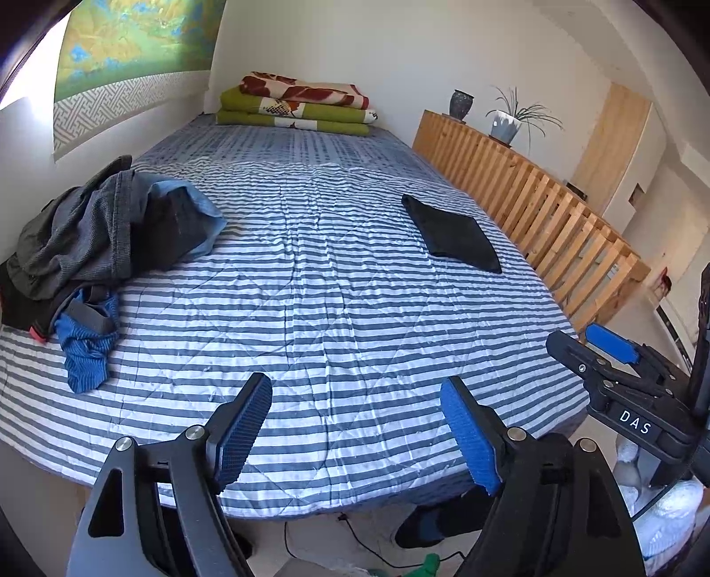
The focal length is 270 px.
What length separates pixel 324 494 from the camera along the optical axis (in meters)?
0.232

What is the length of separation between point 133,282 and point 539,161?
326.9 centimetres

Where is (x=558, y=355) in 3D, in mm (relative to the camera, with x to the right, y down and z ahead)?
(134, 35, 141)

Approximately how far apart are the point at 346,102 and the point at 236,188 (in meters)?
1.025

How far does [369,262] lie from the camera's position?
0.521 m

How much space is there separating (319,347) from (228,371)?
0.416 ft

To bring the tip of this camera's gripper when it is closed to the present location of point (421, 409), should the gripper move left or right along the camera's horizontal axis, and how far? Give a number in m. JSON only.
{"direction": "right", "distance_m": 0.086}

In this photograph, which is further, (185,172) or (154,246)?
(185,172)

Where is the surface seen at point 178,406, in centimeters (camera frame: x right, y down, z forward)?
(-21.0, 12.5, 25.8)

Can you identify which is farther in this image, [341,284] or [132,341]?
[341,284]

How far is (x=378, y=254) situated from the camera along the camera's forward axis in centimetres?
54.4

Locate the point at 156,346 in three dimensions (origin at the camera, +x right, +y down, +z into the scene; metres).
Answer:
(-0.273, 0.062, 0.298)

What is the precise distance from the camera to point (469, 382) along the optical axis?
1.237 ft

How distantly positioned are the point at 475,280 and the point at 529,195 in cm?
46.9

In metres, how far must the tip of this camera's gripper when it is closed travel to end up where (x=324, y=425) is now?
0.197

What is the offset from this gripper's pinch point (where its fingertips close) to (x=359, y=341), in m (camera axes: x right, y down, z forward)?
(0.006, 0.023, 0.255)

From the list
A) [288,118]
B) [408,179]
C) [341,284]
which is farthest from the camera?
[288,118]

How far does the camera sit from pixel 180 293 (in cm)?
36.6

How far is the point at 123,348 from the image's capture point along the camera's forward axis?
0.908ft

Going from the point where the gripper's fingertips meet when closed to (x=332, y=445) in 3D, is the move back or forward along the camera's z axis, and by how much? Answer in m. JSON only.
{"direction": "forward", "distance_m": 0.145}

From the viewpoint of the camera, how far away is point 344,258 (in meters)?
0.510

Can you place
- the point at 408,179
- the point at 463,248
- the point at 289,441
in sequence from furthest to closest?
the point at 408,179
the point at 463,248
the point at 289,441

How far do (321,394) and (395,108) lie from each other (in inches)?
81.02

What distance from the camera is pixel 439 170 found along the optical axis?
1232 millimetres

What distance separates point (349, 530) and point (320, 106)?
5.835ft

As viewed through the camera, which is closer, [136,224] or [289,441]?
[289,441]

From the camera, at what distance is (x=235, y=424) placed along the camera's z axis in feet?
0.278
